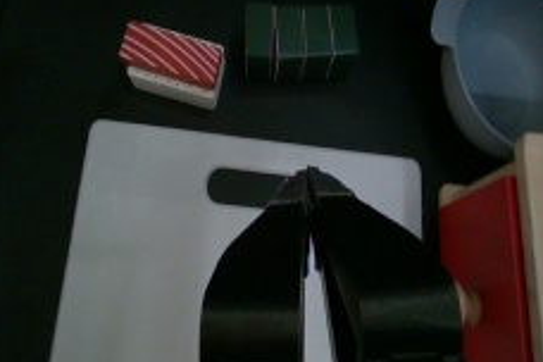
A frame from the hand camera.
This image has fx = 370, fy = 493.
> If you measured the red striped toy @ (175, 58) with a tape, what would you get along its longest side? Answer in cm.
8.6
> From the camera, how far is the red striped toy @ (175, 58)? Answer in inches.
11.9
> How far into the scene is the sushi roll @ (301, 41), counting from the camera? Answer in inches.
12.2
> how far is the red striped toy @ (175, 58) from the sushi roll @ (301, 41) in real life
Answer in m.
0.104
